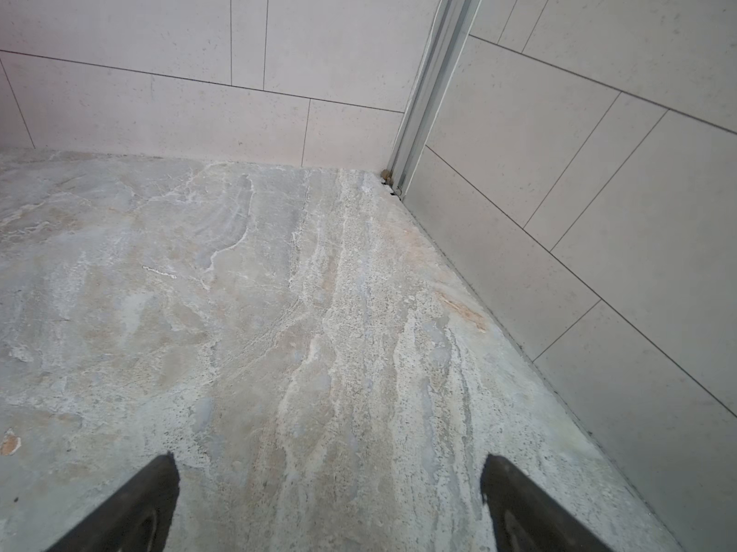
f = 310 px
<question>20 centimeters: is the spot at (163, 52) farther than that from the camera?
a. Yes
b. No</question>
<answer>a. Yes</answer>
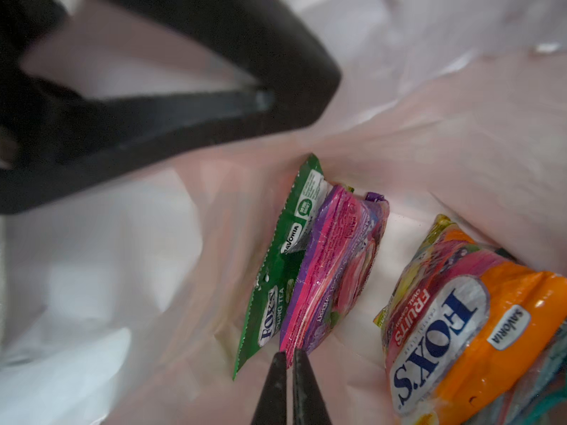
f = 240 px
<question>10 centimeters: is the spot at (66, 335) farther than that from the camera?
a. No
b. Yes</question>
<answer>a. No</answer>
